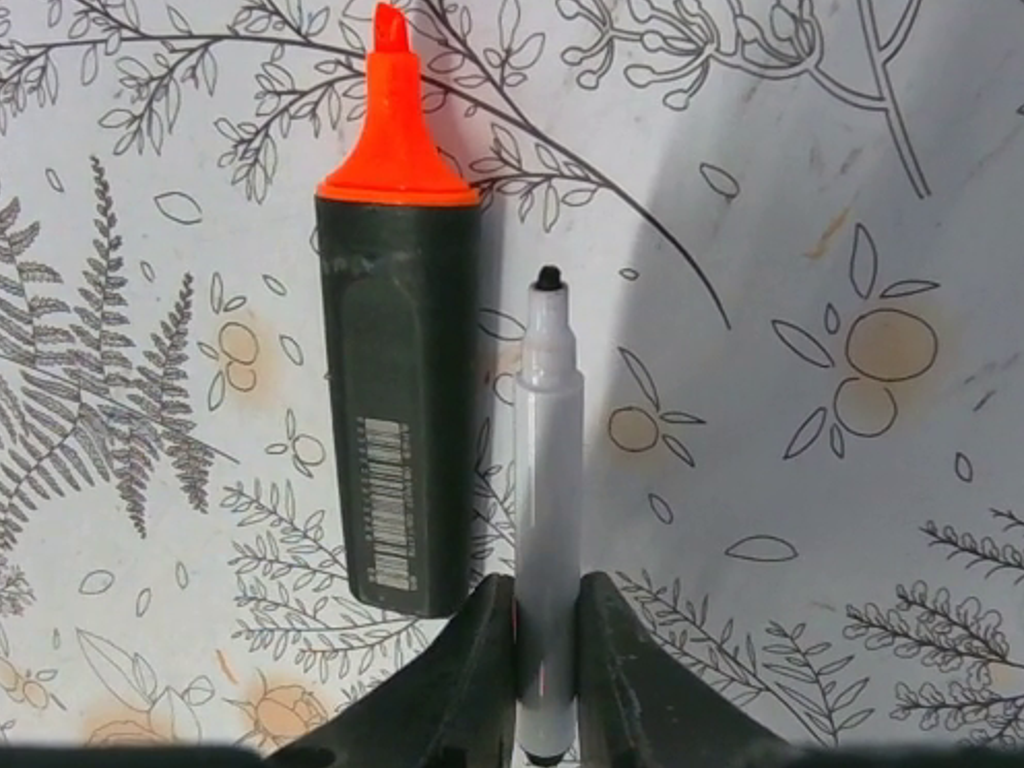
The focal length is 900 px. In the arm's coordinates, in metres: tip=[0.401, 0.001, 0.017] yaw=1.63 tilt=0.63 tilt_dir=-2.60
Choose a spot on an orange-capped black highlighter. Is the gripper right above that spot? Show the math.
Orange-capped black highlighter: at (397, 207)
Spot straight below the gripper: (571, 557)
Error right in the image ~ -0.021 m
Error up in the image ~ 0.061 m
Image right, in the arm's axes = (cos(yaw), sin(yaw)) = (cos(1.63), sin(1.63)) = (-0.059, 0.998)
Image up, in the arm's axes = (-sin(yaw), cos(yaw)) = (-0.998, -0.059)
Move = error right * image right + error up * image up = -0.021 * (-0.059, 0.998) + 0.061 * (-0.998, -0.059) = (-0.060, -0.025) m
New position = tip + move = (0.401, 0.001) + (-0.060, -0.025) = (0.341, -0.024) m
Length of the move = sqrt((-0.060)**2 + (-0.025)**2) = 0.065 m
Lined up (within 0.02 m)? 0.065 >= 0.02, so no
